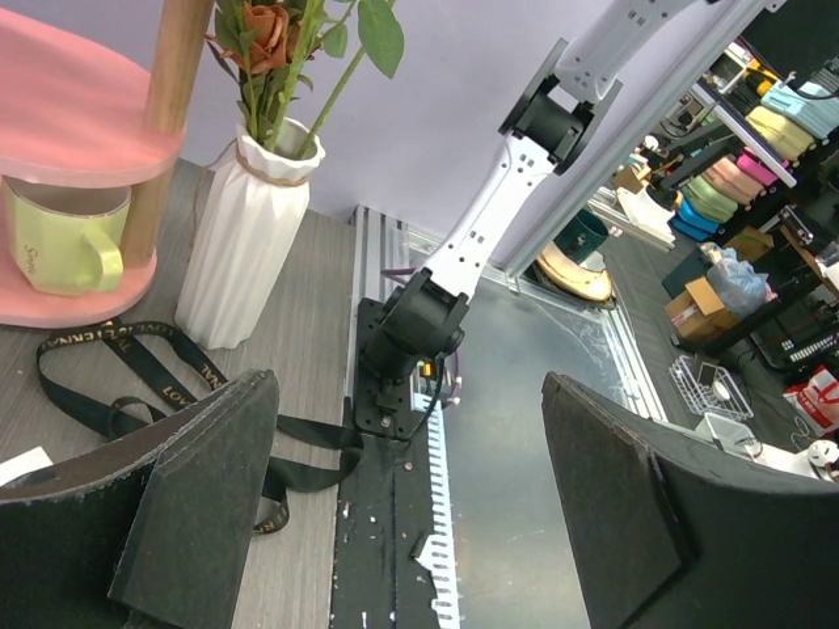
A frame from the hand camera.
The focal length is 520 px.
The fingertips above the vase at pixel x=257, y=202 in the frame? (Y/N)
N
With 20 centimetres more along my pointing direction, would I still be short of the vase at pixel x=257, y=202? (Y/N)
Y
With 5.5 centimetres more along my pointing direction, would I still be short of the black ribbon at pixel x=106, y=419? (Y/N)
Y
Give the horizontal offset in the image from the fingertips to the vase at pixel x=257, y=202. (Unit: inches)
4.9 inches to the left
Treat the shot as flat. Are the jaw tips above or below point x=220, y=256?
below
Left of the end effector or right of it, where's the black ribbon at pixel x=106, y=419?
left
